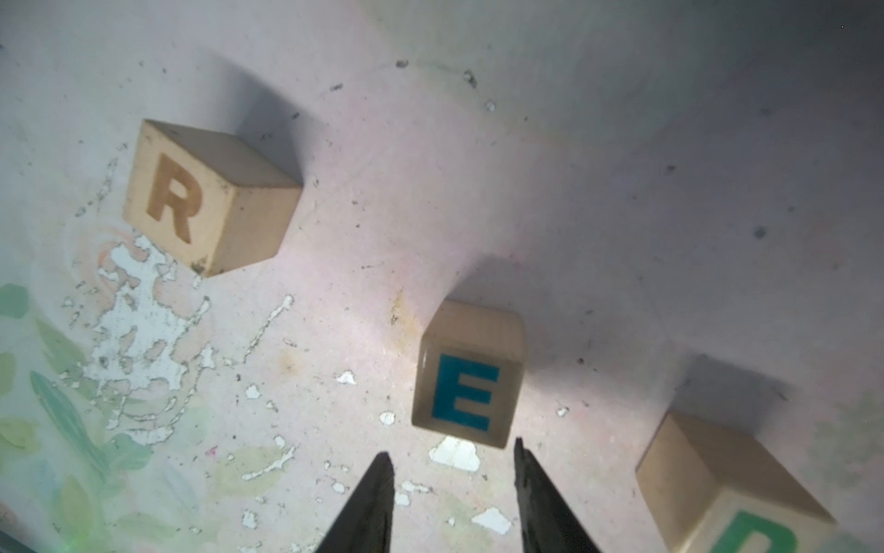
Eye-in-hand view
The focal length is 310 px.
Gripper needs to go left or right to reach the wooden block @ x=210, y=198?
Left, as far as I can tell.
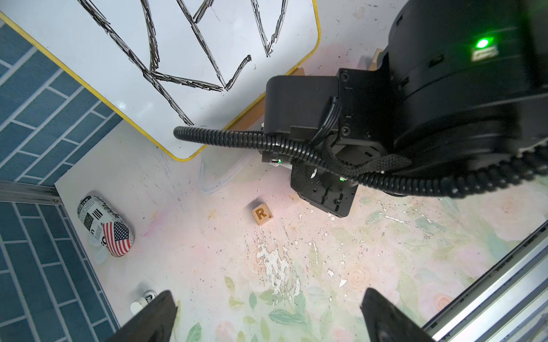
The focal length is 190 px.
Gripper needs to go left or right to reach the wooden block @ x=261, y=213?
Left, as far as I can tell.
